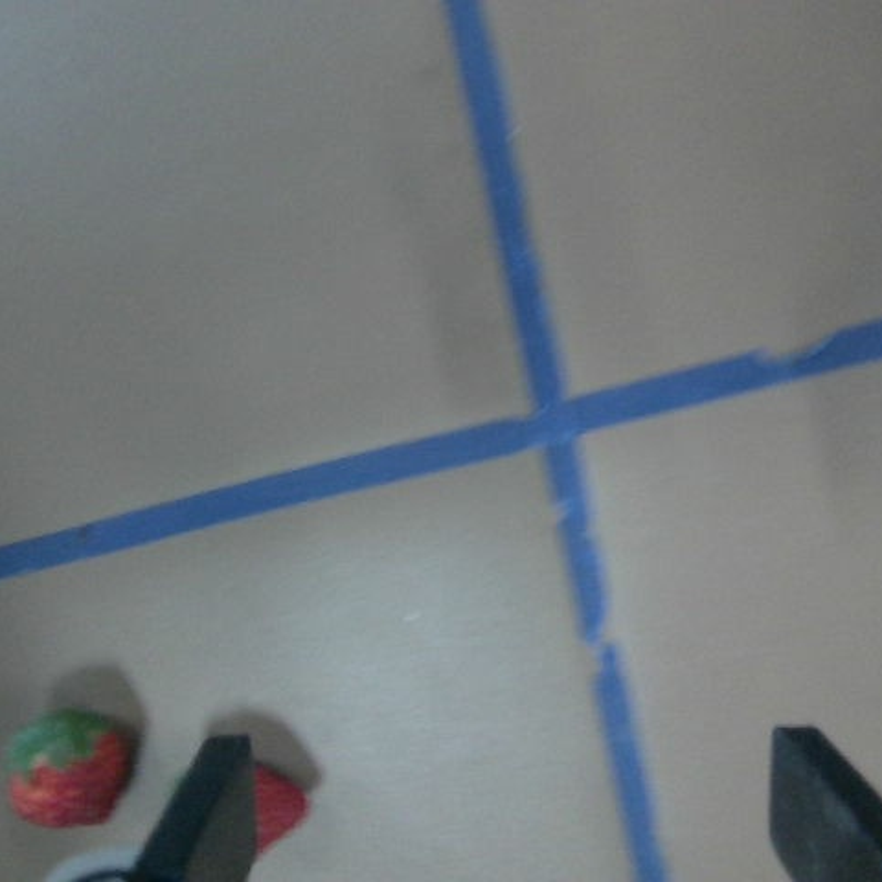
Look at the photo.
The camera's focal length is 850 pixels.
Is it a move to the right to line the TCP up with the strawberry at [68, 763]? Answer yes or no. no
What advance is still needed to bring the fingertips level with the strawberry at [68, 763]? Along the gripper's pointing direction, the strawberry at [68, 763] lies ahead of the fingertips by 7.3 cm.
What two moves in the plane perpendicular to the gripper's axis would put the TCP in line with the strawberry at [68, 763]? The in-plane displacement from the gripper axis to the strawberry at [68, 763] amounts to 11.7 cm to the left and 4.0 cm down.
